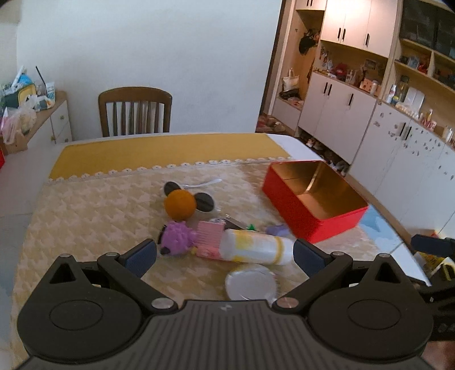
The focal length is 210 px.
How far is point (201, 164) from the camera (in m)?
0.511
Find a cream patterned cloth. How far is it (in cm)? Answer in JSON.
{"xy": [94, 210], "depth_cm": 34.1}
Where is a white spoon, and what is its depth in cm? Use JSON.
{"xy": [200, 185], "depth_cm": 44.5}
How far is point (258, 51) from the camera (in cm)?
115.8
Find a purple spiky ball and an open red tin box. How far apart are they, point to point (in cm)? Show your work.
Purple spiky ball: at (176, 237), depth ≈ 28.5 cm
Open red tin box: at (312, 219), depth ≈ 32.9 cm
Difference in the image plane ≈ 21.3 cm
Depth difference = 32.9 − 28.5 = 4.4 cm
Straight-line distance = √(difference in the image plane² + depth difference²) = √(21.3² + 4.4²) = 21.7 cm
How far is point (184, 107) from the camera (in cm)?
123.7
